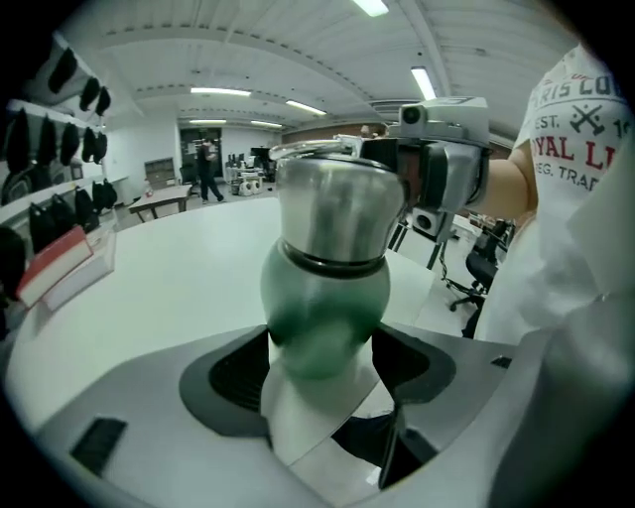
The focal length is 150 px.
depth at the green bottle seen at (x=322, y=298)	7.4 centimetres
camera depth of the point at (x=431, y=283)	21.5 centimetres
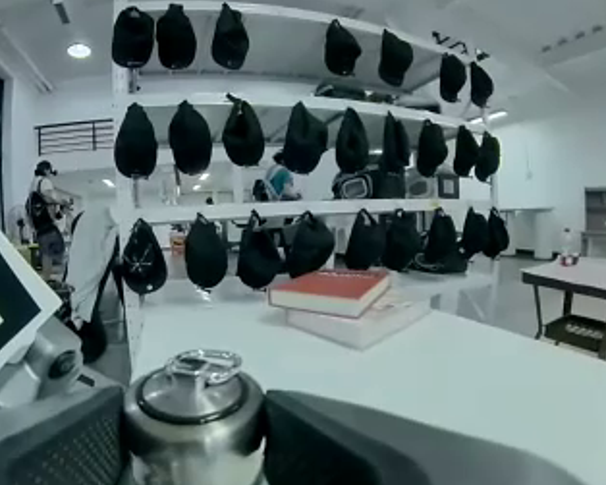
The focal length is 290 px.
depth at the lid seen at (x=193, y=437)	8.2 centimetres
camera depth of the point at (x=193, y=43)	91.3 centimetres
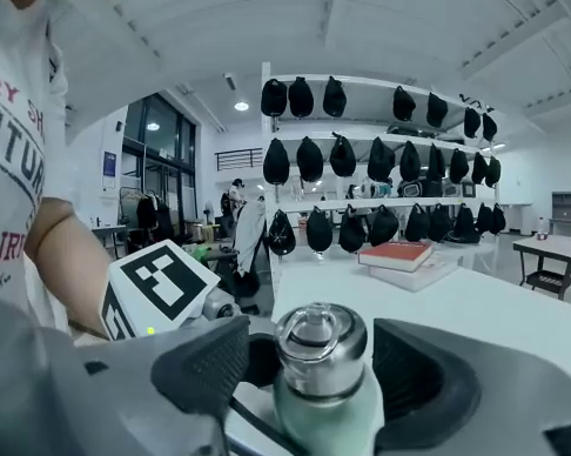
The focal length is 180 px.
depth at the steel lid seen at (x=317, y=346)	7.6 centimetres
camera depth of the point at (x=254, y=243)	142.1 centimetres
